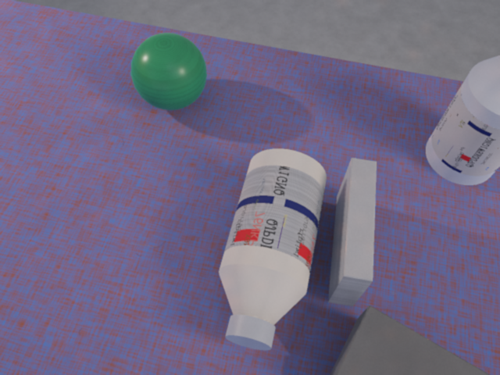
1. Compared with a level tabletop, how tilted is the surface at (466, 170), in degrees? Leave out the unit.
90
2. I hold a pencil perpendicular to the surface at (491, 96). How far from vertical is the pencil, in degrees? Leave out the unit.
55
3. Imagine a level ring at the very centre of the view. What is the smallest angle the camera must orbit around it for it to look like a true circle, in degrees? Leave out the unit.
31
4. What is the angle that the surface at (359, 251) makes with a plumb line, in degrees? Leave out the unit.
90
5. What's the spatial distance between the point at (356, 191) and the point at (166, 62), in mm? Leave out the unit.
186
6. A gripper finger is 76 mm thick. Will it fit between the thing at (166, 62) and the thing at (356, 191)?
yes
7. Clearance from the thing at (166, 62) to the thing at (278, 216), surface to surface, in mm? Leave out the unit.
87
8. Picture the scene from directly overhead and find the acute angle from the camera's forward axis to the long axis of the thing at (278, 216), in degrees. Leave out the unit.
12
